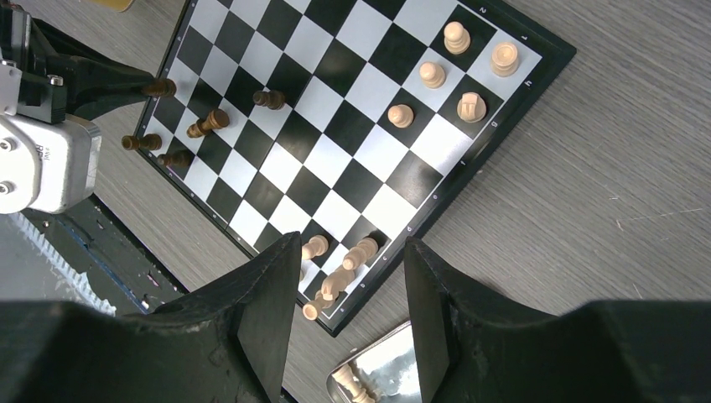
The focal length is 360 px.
What's the lateral misalignment of the dark pawn at (272, 98) relative to the jaws (millimetres)? Positive means right. -> -64
How far must the arm move sideways so the gripper is aligned with the board at (312, 170) (millimetres)? Count right as positive. -> -34
How far should the end effector advance along its axis to be level with the dark pawn at (272, 98) (millimetres)? -> 162
